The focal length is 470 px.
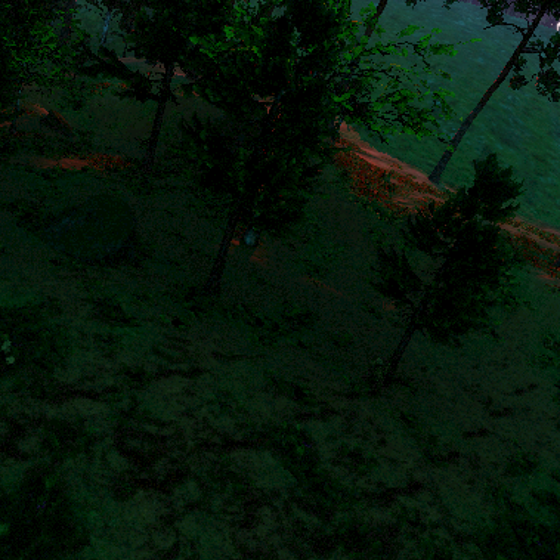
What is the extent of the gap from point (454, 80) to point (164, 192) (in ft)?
179

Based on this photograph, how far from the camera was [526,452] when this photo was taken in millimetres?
12876

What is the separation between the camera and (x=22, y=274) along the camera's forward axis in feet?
36.2

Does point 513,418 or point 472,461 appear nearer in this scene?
point 472,461

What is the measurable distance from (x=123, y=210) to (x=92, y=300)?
4.35 metres

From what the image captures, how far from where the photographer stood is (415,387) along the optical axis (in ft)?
45.1

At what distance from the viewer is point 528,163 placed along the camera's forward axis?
49.0m

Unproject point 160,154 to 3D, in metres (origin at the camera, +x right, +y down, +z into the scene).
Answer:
(-7.53, -7.88, 28.27)

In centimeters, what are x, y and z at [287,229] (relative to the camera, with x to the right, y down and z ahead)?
(16, -158, 1451)

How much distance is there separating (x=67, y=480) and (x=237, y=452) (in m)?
2.94

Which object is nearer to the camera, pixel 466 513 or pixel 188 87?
pixel 466 513

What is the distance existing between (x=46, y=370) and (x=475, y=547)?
8074mm

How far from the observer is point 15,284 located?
10.5 m

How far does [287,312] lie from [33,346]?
7615 mm

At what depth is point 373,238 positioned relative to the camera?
2226 centimetres

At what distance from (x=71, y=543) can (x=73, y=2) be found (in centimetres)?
5177

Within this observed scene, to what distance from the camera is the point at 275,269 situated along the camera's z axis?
18521mm

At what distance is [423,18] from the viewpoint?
261 feet

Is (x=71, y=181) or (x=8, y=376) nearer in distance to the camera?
(x=8, y=376)

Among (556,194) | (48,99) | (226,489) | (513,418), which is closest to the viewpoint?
(226,489)

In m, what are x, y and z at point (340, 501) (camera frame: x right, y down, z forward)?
(0.96, 3.70, 8.53)

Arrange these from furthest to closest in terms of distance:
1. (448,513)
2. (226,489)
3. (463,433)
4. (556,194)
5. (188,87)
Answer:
(556,194)
(188,87)
(463,433)
(448,513)
(226,489)

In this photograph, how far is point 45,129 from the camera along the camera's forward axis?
78.2 feet
